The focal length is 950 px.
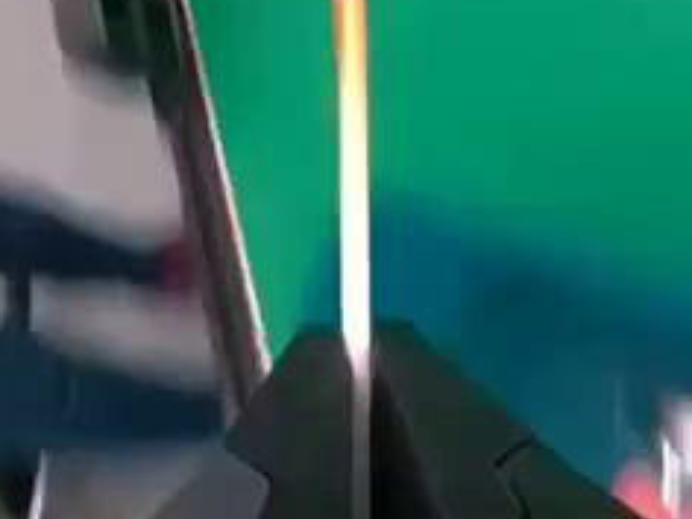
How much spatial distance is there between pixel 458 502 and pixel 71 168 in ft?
5.621

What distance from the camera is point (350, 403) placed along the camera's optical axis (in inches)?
3.38

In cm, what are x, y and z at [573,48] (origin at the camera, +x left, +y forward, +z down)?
(-7.0, 30.7, -6.7)

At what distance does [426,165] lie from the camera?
0.330 meters

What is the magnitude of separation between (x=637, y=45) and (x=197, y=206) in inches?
6.94

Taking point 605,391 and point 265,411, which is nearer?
point 265,411

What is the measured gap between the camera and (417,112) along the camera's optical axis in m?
0.334

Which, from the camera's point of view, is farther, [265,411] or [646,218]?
[646,218]

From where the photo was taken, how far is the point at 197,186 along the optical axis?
1.256 ft

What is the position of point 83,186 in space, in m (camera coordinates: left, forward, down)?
(0.476, 1.671, -0.133)

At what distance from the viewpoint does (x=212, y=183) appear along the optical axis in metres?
0.380

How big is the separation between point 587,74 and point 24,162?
1.627 metres

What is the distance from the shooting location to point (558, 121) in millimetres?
307

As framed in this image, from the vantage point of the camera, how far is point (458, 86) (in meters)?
0.327

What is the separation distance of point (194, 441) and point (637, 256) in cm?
88.8

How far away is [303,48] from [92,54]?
0.292 ft

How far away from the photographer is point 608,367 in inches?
11.38

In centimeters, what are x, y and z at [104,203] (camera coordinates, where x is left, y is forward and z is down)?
(42.8, 163.6, -9.9)

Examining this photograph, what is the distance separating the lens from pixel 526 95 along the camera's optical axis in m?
0.313

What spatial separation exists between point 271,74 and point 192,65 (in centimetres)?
4.4
